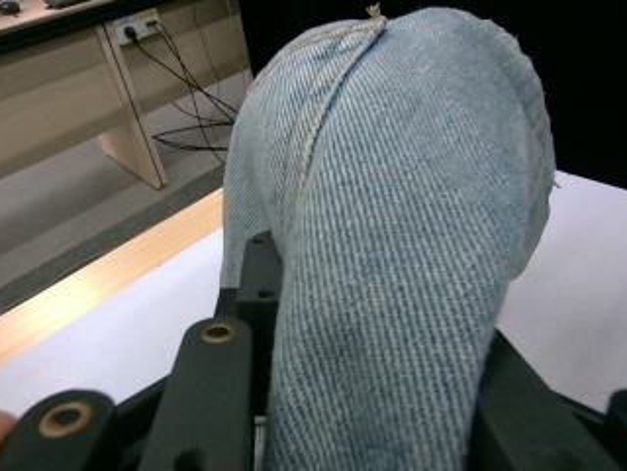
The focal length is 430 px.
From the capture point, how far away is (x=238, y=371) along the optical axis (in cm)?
6.6

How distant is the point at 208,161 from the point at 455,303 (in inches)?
83.32

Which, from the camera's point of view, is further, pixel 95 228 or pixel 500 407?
pixel 95 228

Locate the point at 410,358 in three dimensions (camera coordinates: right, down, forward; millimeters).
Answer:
(14, 18, 63)

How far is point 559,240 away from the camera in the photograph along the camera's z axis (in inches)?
17.55

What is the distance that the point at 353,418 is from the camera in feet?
0.210

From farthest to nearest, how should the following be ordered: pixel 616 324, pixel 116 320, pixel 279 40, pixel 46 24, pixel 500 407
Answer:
1. pixel 279 40
2. pixel 46 24
3. pixel 116 320
4. pixel 616 324
5. pixel 500 407

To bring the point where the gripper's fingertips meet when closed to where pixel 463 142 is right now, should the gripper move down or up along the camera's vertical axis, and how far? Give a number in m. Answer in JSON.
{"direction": "up", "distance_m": 0.023}

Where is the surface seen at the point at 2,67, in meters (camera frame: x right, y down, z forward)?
(-1.011, -0.546, 1.302)

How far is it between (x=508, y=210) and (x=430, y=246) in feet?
0.048

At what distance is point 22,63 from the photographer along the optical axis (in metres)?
1.337

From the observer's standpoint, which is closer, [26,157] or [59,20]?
[59,20]

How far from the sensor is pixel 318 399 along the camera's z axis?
2.56 inches

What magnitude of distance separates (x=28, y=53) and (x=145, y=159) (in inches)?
23.41

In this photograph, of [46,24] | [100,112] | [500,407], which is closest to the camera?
[500,407]

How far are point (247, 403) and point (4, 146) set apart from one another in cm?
177.3

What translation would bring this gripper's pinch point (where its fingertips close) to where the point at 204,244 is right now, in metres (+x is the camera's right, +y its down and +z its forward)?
(-0.133, 0.003, 0.391)

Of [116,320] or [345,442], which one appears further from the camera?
[116,320]

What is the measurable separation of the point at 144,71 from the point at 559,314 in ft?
5.456

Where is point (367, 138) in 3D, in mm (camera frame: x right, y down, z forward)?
(9, -16, 72)

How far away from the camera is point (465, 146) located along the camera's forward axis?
2.87 inches

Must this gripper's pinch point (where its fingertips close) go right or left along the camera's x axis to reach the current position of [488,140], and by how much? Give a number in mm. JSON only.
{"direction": "right", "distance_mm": 29}

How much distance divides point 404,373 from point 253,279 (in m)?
0.040

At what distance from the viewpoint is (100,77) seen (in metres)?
1.521

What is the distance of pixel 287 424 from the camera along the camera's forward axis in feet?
0.216

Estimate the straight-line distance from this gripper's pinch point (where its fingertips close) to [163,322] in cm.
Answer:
34.6

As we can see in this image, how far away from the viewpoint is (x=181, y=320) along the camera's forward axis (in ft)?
1.360
